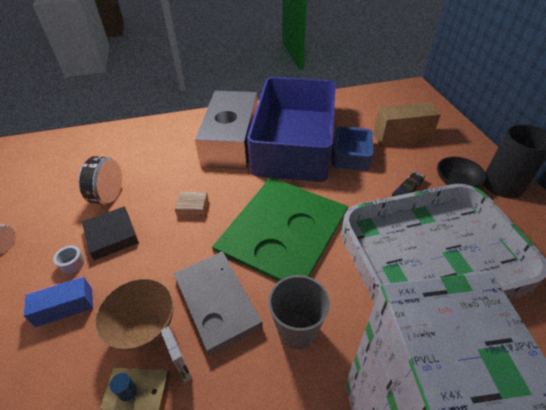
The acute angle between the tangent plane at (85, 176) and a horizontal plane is 39°.
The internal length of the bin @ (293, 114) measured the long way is 235 mm.
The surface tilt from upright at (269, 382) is 90°.
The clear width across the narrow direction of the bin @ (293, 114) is 146 mm.
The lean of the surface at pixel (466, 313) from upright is 90°.
